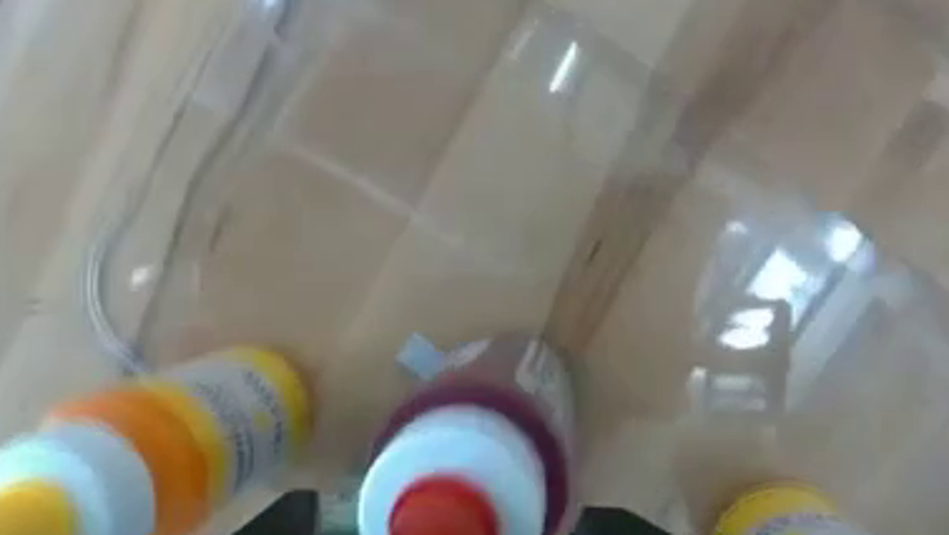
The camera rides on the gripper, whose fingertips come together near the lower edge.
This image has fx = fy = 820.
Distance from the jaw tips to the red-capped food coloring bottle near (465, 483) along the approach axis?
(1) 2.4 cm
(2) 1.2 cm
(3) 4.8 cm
2
